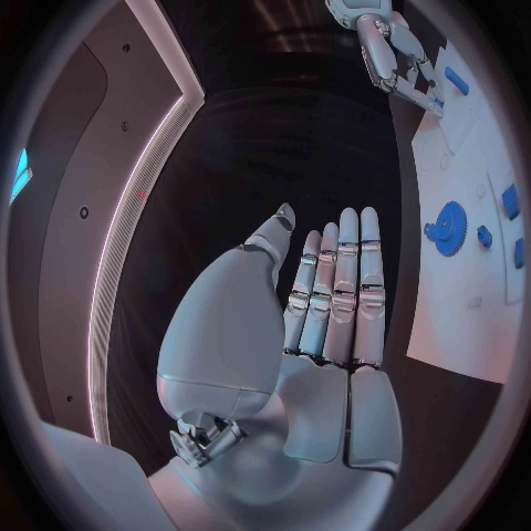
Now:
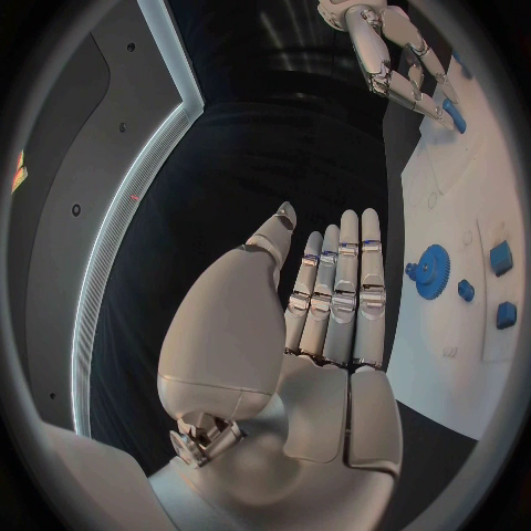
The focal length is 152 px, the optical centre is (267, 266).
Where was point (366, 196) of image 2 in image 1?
[377, 170]
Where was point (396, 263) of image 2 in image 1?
[413, 228]
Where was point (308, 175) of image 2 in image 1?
[316, 153]
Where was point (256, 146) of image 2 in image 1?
[261, 129]
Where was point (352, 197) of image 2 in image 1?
[362, 173]
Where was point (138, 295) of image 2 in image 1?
[151, 289]
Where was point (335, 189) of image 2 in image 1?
[345, 166]
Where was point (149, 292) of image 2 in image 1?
[162, 284]
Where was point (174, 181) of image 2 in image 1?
[180, 173]
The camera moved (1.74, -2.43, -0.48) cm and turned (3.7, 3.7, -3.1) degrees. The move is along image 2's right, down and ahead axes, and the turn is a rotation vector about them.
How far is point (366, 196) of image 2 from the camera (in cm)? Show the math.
In image 1: (377, 170)
Lens distortion: too large to triangulate
Depth by eye: about 64.2 cm
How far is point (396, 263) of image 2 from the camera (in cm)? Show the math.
In image 1: (413, 228)
Lens distortion: too large to triangulate
Depth by eye: about 23.1 cm
